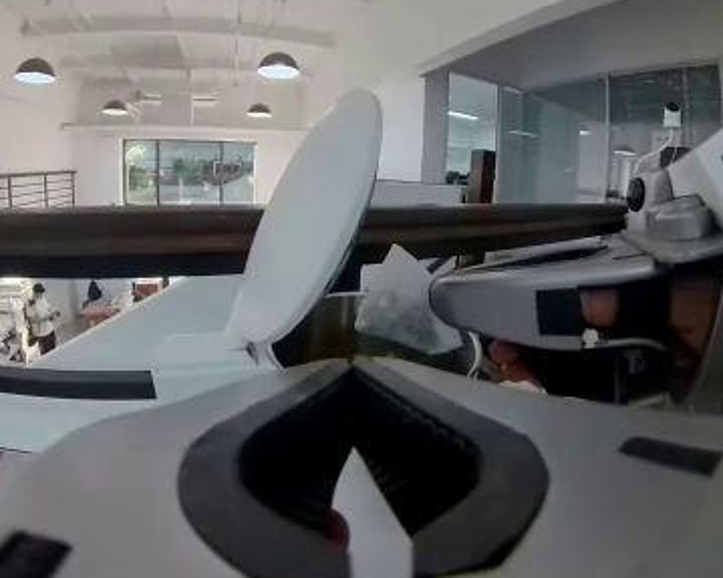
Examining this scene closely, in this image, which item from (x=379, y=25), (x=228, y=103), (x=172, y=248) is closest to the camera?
(x=172, y=248)

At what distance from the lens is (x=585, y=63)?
2.280 metres

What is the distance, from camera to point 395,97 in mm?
3172

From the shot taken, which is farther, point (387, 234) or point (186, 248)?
point (387, 234)

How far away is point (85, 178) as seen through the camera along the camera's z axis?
432.8cm

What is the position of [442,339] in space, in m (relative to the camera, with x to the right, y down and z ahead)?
(0.046, 0.030, 0.177)

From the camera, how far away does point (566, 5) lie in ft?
3.523

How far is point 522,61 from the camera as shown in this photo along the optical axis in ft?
8.908

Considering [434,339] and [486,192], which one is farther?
[486,192]

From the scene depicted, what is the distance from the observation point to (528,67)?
289.0cm

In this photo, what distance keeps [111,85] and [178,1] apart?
2622 mm

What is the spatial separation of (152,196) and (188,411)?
21.346ft

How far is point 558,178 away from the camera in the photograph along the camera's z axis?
3437 millimetres

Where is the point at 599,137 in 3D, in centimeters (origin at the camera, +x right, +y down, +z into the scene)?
(283.8, -157.4, 275.7)

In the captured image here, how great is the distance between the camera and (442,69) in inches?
108.18

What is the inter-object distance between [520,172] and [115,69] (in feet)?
23.907

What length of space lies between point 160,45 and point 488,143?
5.791 m

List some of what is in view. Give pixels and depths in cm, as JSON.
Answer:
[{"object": "tea bag", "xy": [395, 291], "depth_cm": 16.9}]
